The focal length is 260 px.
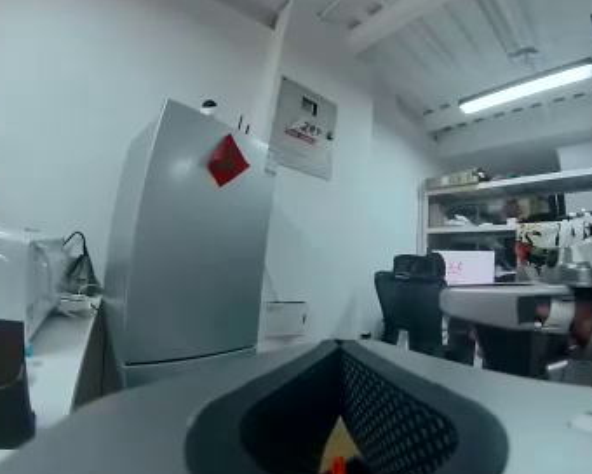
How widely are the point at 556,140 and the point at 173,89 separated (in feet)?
12.74

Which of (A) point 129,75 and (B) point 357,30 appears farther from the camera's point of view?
(B) point 357,30

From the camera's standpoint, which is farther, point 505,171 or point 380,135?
point 505,171

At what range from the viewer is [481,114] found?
102.85 inches

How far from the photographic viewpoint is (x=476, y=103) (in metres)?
1.79

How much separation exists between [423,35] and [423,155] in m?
1.55

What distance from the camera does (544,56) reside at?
141.5 cm

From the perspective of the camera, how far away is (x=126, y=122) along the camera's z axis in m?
1.27

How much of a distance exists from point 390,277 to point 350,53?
1.87 meters

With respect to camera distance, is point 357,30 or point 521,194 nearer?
point 357,30

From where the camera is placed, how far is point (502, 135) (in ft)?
8.28

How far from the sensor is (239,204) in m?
1.00

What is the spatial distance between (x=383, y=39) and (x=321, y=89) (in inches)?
35.94

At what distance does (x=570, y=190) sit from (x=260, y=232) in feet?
10.19

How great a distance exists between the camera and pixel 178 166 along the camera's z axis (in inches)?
32.54

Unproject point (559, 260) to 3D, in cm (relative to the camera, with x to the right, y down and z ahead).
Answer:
(24.5, 2.7, 17.4)

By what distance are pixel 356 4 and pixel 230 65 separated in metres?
1.09

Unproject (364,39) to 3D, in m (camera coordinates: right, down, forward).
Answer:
(0.513, -1.622, 1.762)

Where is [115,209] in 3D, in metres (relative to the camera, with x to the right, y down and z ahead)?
(-0.803, -0.108, 1.082)

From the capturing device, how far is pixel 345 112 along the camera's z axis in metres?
1.84

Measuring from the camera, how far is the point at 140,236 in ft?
2.48

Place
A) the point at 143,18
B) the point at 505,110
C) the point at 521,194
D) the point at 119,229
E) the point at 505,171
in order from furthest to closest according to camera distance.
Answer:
the point at 505,171, the point at 505,110, the point at 521,194, the point at 143,18, the point at 119,229

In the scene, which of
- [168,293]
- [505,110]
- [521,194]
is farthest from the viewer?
[505,110]
